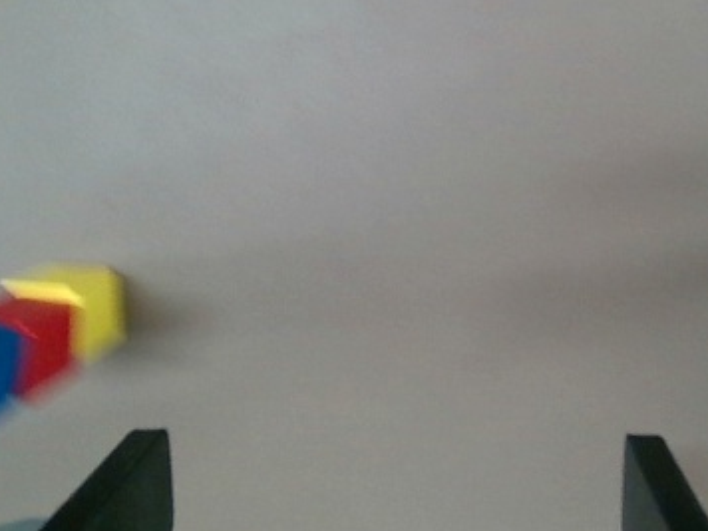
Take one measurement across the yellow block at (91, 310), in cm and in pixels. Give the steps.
True size ≈ 7.3 cm
Edge pixels: (47, 267), (122, 340)
Size in pixels = √((122 - 47)² + (340 - 267)²) = 105 px
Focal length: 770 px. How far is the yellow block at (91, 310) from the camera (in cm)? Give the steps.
Depth = focal length · true size / size in pixels = 770 · 7.3 / 105 = 53.5 cm
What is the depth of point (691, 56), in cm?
47.6
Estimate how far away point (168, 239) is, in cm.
53.0
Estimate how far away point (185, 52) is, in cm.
50.8
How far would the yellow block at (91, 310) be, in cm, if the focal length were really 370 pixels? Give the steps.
Depth = focal length · true size / size in pixels = 370 · 7.3 / 105 = 25.7 cm
